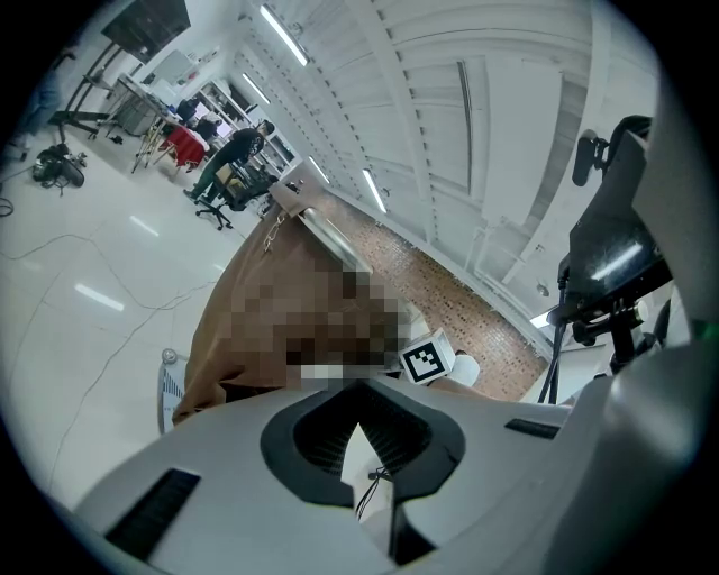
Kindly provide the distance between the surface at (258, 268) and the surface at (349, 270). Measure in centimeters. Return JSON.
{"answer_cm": 13.8}
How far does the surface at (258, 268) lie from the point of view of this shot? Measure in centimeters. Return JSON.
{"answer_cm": 23.0}
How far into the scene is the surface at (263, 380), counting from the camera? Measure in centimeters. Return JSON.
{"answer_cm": 24.6}
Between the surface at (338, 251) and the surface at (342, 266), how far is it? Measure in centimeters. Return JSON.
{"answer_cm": 3.0}
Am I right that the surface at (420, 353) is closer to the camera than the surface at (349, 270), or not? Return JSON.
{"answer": false}
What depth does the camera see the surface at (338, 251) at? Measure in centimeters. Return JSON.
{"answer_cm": 19.9}
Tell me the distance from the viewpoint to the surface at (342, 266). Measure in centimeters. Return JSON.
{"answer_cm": 22.4}
